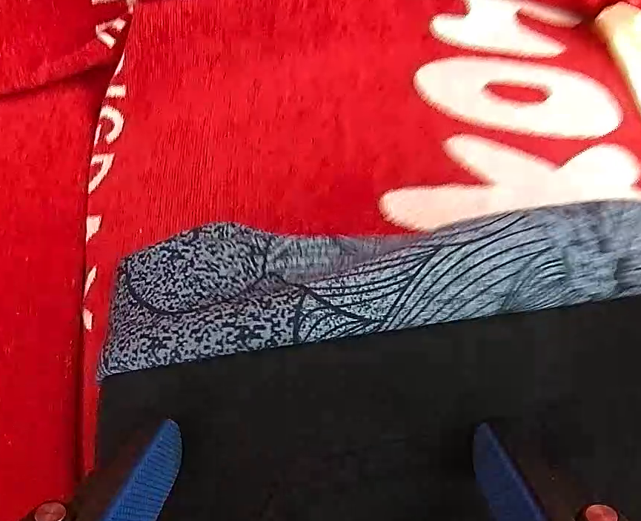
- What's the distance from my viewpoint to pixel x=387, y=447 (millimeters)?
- 108 millimeters
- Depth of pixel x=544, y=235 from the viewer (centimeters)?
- 12.2 centimeters
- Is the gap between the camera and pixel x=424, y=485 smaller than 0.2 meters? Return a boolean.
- true
